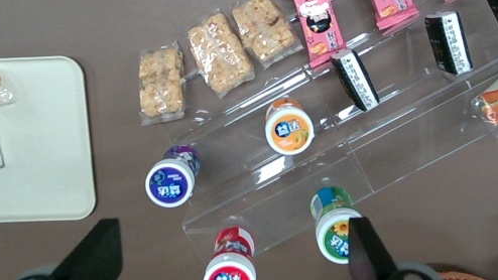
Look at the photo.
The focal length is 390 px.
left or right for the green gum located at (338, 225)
right
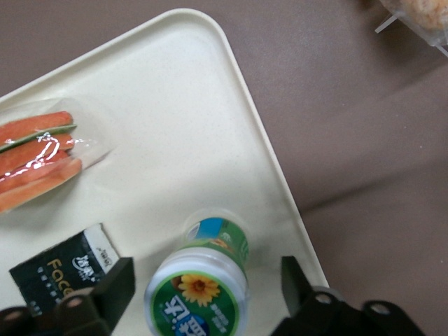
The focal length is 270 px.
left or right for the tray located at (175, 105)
left
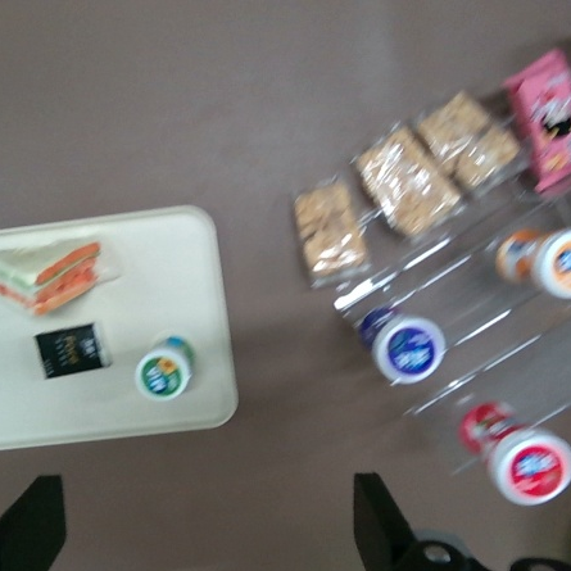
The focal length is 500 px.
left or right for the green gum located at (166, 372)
left
